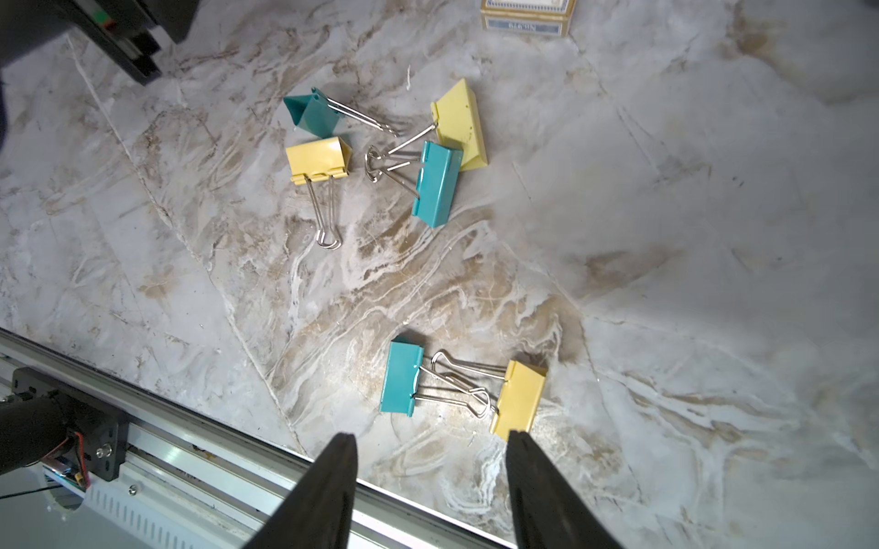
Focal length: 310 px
the teal clip at column 404, row 357 depth estimate	228mm
the yellow clip at column 456, row 115 fingertip range	192mm
the teal clip at column 404, row 357 offset left or right	left 23mm
